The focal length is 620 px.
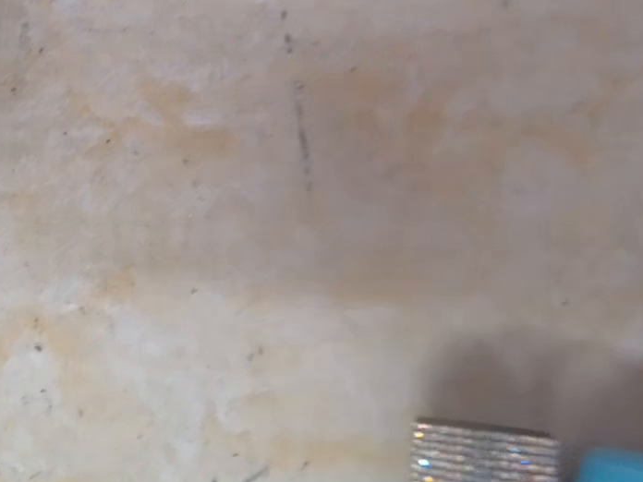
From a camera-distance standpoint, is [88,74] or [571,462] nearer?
[571,462]

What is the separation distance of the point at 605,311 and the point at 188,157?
150 millimetres

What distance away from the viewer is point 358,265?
0.759 ft

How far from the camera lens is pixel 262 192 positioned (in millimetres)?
237

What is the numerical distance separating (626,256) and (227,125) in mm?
141

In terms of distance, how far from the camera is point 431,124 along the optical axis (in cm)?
24.3

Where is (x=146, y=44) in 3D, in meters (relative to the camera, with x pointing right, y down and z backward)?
(-0.074, -0.078, -0.252)

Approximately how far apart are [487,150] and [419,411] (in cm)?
8.9

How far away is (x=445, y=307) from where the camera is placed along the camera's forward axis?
228mm

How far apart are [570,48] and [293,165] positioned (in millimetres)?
104

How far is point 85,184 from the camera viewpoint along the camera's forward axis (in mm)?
238

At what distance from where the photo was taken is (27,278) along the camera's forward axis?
0.753ft

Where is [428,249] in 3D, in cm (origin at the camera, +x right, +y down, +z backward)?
(3.4, 0.3, -23.3)

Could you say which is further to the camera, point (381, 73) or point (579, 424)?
point (381, 73)

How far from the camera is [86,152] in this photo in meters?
0.24

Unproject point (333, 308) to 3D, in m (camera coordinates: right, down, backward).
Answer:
(0.002, 0.022, -0.228)

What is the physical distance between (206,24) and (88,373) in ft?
0.46

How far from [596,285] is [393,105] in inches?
3.43

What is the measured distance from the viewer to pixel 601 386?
8.78 inches

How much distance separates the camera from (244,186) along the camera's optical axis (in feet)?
0.78
